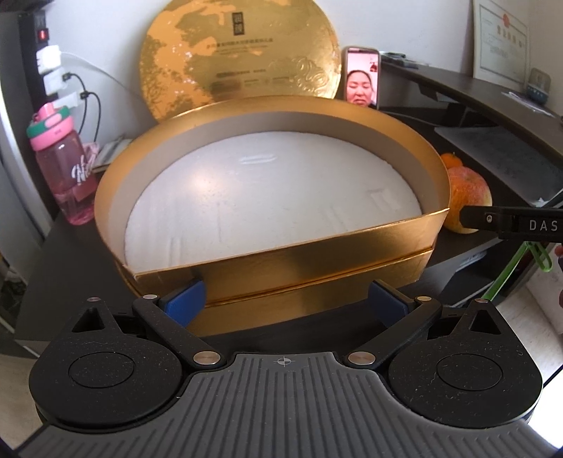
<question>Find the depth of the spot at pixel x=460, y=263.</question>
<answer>25.4 cm</answer>
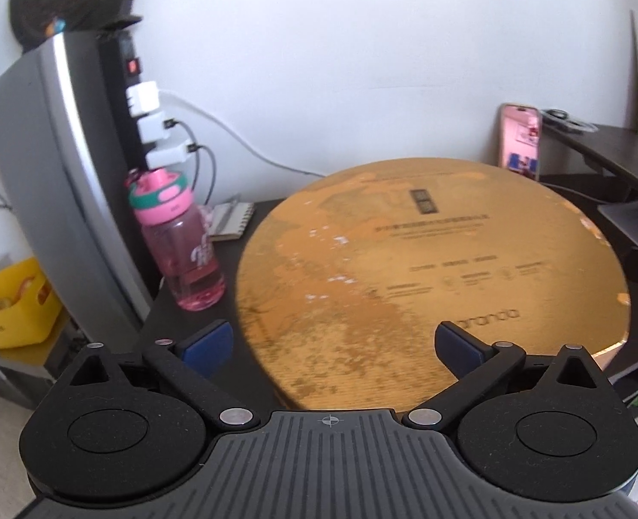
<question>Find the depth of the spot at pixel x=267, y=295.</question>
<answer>24.7 cm</answer>
